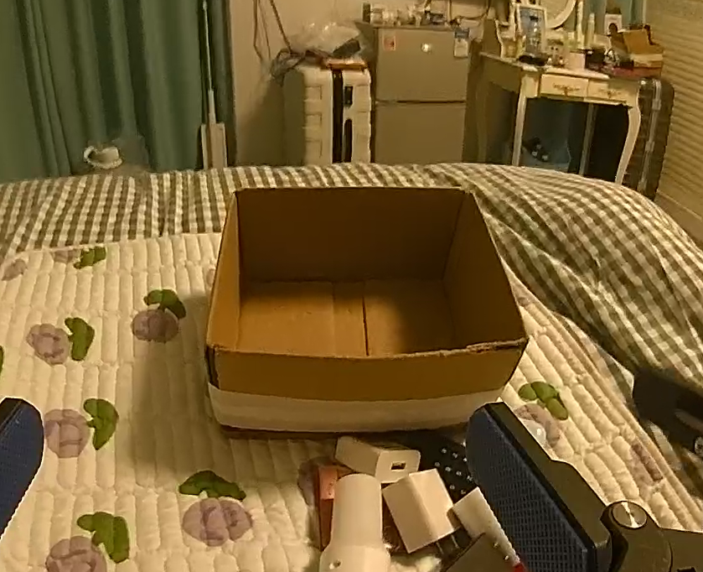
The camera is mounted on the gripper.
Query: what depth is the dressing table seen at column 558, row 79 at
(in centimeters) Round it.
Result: 192
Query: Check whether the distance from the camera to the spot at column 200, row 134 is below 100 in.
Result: yes
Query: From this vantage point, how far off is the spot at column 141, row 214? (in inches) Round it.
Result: 23
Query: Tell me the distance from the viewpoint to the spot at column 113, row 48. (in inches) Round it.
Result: 74
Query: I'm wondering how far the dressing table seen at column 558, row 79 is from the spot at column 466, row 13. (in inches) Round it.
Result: 22
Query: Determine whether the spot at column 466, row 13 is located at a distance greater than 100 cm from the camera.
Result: yes
